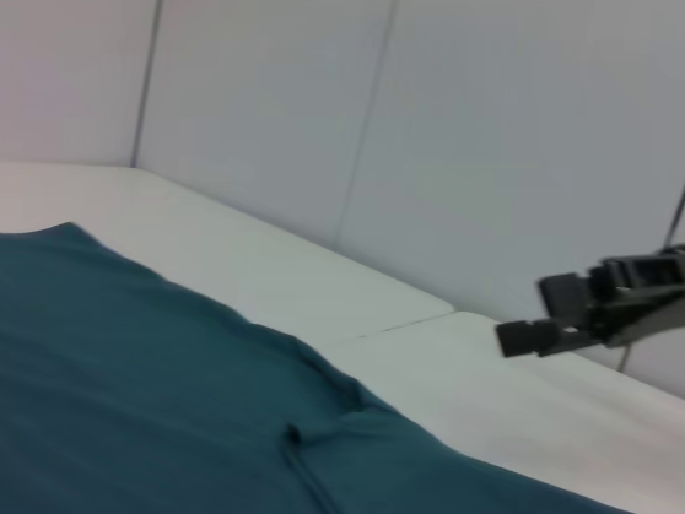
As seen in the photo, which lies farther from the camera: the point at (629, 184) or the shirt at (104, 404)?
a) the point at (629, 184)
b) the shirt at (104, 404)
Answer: a) the point at (629, 184)
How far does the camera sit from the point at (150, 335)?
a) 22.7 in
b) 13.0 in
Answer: a) 22.7 in
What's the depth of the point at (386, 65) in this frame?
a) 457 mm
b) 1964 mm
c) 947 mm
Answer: c) 947 mm
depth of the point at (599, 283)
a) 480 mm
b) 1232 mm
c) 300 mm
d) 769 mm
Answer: a) 480 mm
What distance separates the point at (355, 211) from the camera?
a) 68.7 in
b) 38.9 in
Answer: b) 38.9 in
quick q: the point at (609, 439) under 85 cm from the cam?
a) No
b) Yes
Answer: b) Yes
